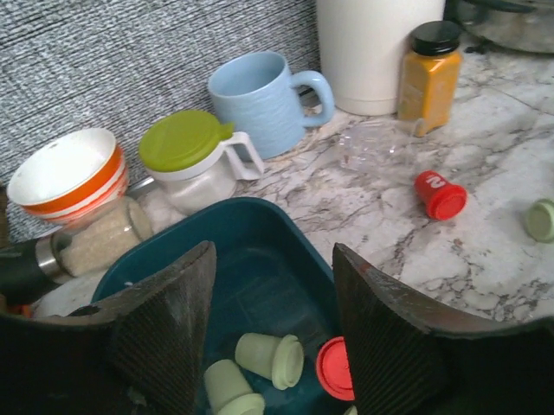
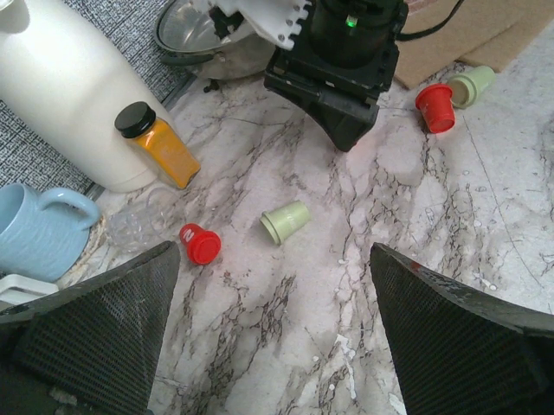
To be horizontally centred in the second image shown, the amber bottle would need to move right.
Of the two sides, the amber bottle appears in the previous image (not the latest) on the right.
